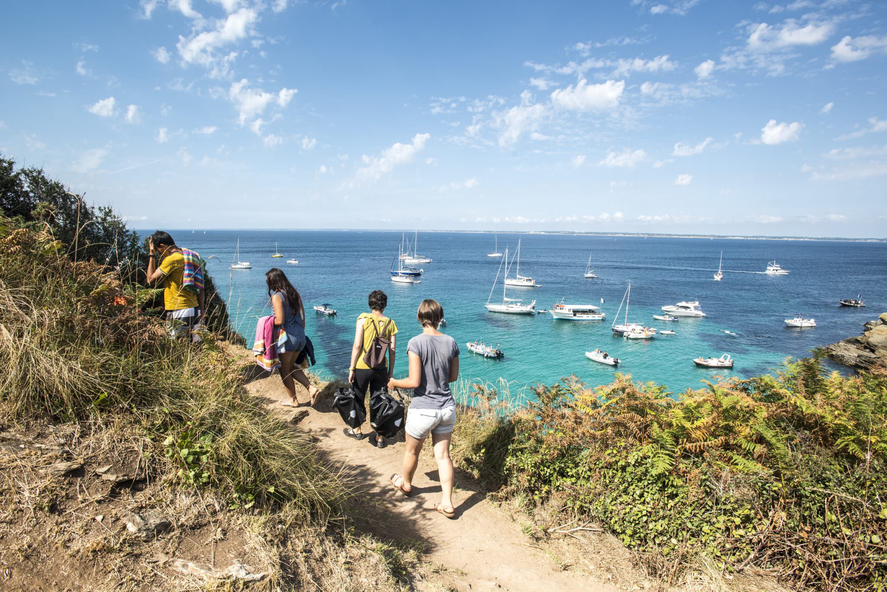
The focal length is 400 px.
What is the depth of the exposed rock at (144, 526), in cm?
245.9
